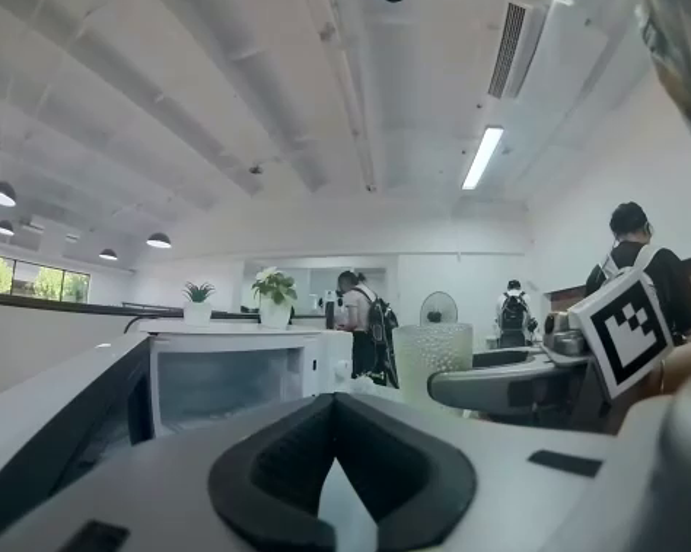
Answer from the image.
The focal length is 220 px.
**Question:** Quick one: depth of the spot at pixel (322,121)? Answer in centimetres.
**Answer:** roughly 266.7 cm

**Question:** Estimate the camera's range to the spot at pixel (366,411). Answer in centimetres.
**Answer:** roughly 8.8 cm

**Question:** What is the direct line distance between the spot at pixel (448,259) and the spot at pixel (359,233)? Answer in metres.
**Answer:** roughly 1.670 m

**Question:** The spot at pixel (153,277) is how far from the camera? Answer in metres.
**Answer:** roughly 4.561 m

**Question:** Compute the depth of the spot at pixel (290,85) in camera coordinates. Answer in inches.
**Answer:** roughly 82.4 in

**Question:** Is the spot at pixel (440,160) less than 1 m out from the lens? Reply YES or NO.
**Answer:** NO

